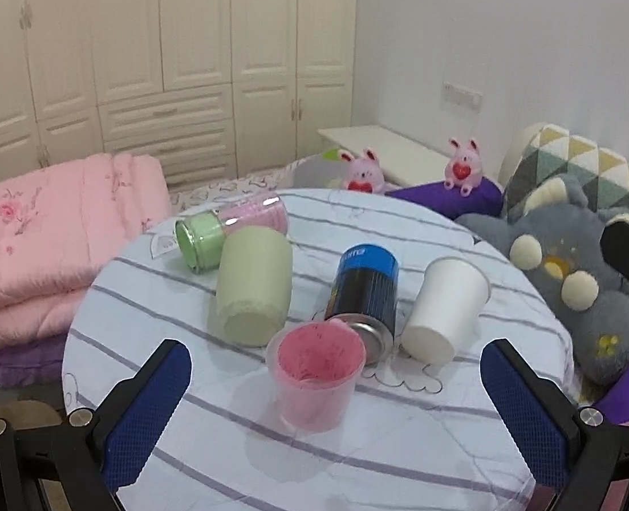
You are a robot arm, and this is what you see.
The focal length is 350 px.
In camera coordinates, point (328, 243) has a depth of 46.1cm.
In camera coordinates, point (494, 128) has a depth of 119.6cm.
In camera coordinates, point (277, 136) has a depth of 206.6cm.
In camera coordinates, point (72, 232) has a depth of 79.0cm.
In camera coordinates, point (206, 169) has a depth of 198.0cm.
